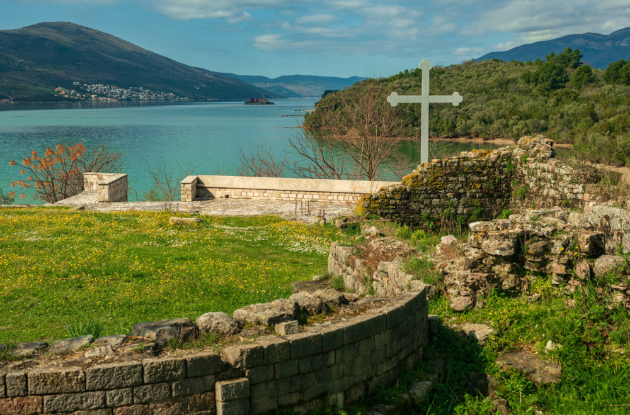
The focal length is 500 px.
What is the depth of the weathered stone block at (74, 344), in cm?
407.4
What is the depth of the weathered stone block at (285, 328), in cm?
439.1
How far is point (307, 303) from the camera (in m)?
5.082
